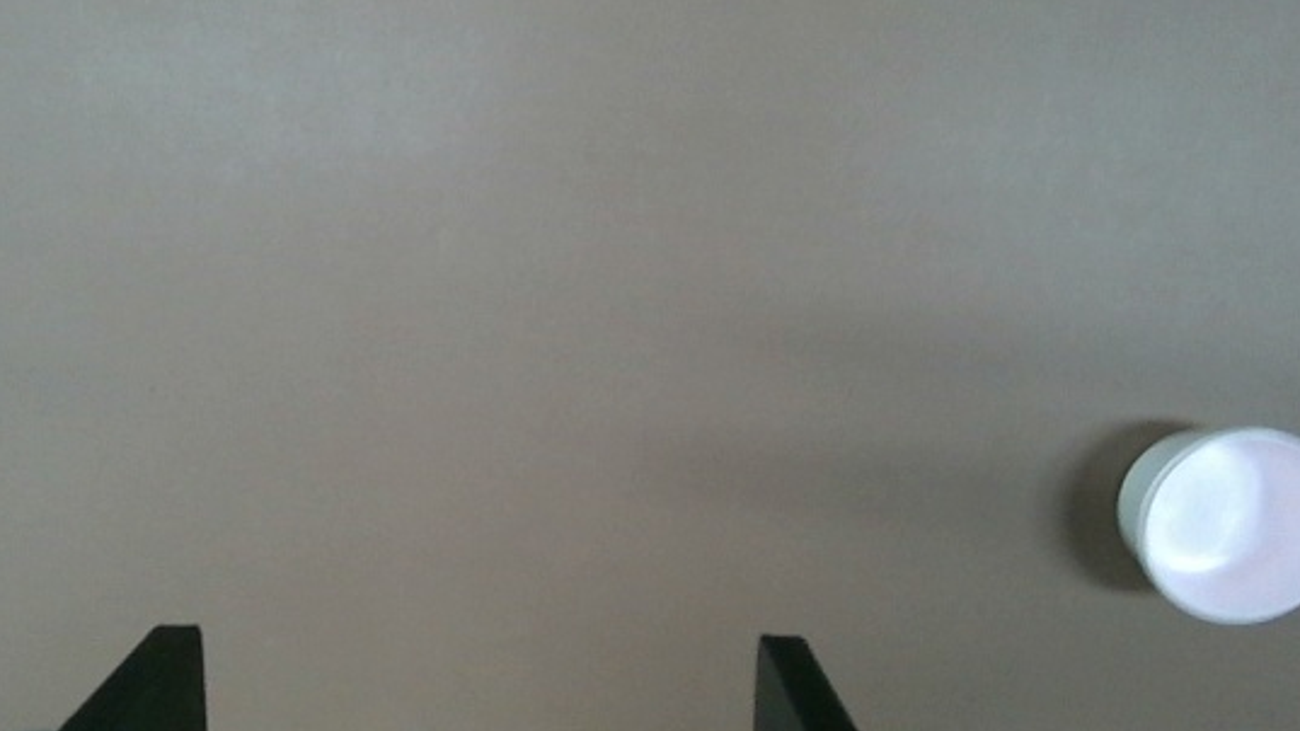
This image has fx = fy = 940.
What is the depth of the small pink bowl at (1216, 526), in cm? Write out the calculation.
True size ≈ 12.0 cm
Edges: (1210, 432), (1210, 623)
Size in the image = 623 − 432 = 191 px
Distance from the camera = focal length × true size ÷ size in the image = 940 × 12.0 ÷ 191 = 59.1 cm
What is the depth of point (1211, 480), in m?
0.585
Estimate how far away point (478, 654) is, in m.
0.652
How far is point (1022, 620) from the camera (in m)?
0.630
